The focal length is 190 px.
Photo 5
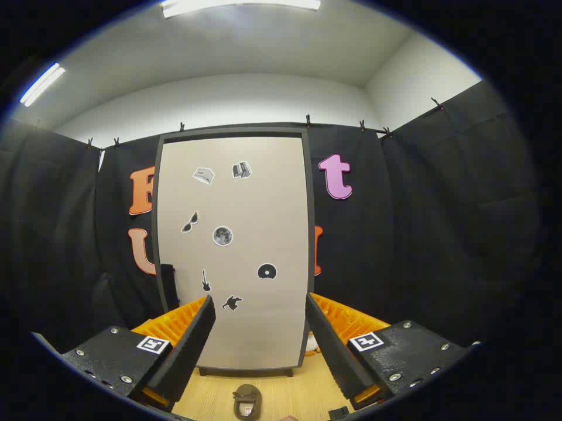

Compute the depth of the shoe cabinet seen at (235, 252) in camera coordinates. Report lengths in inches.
14.1 inches
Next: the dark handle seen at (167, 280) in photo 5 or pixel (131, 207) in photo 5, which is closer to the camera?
the dark handle seen at (167, 280) in photo 5
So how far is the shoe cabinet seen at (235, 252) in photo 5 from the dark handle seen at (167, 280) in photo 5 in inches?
6.2 inches
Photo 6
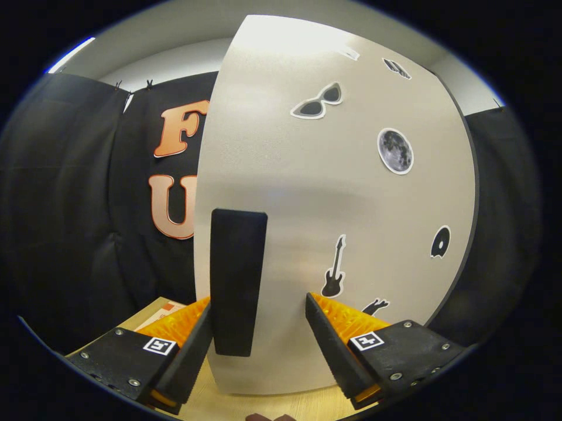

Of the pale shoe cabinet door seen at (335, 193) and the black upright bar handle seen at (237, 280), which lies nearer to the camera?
the black upright bar handle
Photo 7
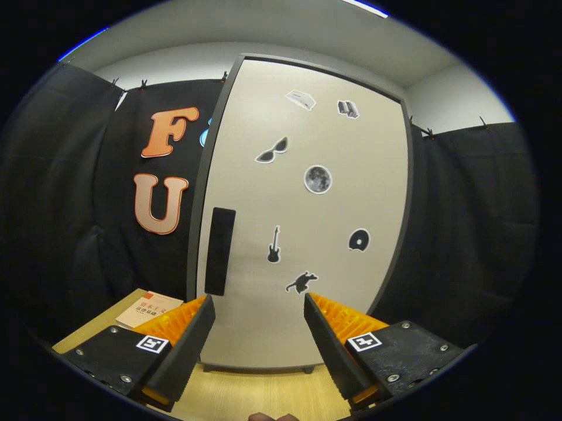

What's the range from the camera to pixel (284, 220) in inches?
10.2 inches
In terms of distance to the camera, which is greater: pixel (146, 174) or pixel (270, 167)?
pixel (146, 174)
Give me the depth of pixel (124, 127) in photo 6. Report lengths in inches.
26.6 inches
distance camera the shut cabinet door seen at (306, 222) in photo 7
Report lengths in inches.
10.3 inches
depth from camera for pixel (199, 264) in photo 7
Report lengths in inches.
9.7 inches
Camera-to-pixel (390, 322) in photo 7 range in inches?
30.7 inches
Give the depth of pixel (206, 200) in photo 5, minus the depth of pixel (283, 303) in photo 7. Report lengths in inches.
3.7 inches
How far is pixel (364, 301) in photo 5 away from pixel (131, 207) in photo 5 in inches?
57.1 inches
